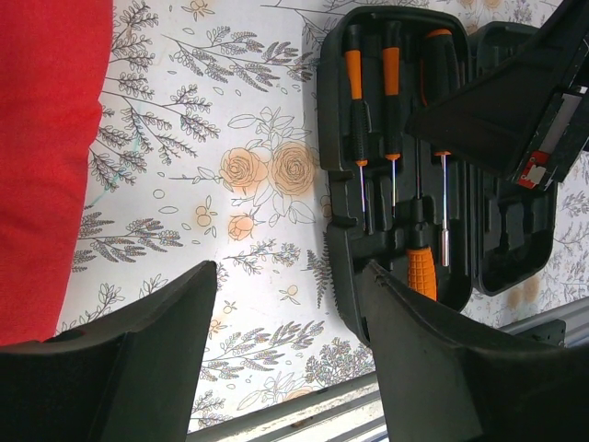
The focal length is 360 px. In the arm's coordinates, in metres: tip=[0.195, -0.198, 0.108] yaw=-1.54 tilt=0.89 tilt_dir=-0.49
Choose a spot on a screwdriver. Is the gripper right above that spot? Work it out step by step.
Screwdriver: at (352, 54)
Where the gripper would land: (210, 237)
Gap right in the picture ≈ 0.093 m
Gap up in the picture ≈ 0.121 m
Picture right, in the arm's axes = (cos(yaw), sin(yaw)) = (cos(-1.54), sin(-1.54)) = (0.031, -1.000)
Picture up, in the arm's axes = (-sin(yaw), cos(yaw)) = (1.000, 0.031)
Move = gap right × picture right + gap up × picture up = 0.093 × (0.031, -1.000) + 0.121 × (1.000, 0.031) = (0.124, -0.089) m
Goal = tip + move = (0.195, -0.198) + (0.124, -0.089) = (0.319, -0.287) m
Length of the move = √(0.124² + (-0.089)²) = 0.153 m
Lined up (within 0.02 m)? 0.153 ≥ 0.02, so no
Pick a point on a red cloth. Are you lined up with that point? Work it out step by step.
Red cloth: at (56, 41)
Where the gripper would land: (210, 237)
Gap right in the picture ≈ -0.077 m
Gap up in the picture ≈ 0.099 m
Picture right, in the arm's axes = (cos(yaw), sin(yaw)) = (cos(-1.54), sin(-1.54)) = (0.031, -1.000)
Picture up, in the arm's axes = (-sin(yaw), cos(yaw)) = (1.000, 0.031)
Move = gap right × picture right + gap up × picture up = -0.077 × (0.031, -1.000) + 0.099 × (1.000, 0.031) = (0.097, 0.080) m
Goal = tip + move = (0.195, -0.198) + (0.097, 0.080) = (0.292, -0.118) m
Length of the move = √(0.097² + 0.080²) = 0.126 m
Lined up (within 0.02 m)? 0.126 ≥ 0.02, so no
